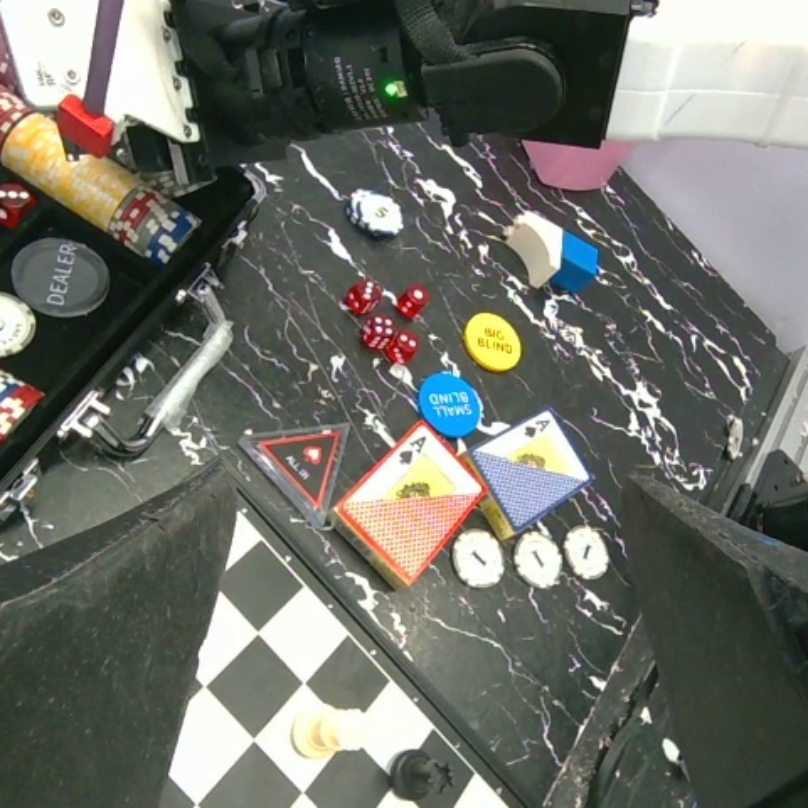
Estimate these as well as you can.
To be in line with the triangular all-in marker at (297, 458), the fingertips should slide 8.3cm to the left.
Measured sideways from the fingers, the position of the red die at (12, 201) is 23.6cm to the left.
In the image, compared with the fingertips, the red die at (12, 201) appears higher.
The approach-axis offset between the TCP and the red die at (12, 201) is 24.1cm.
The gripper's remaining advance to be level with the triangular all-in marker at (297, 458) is 15.4cm.
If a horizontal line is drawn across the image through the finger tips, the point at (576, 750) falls below it.
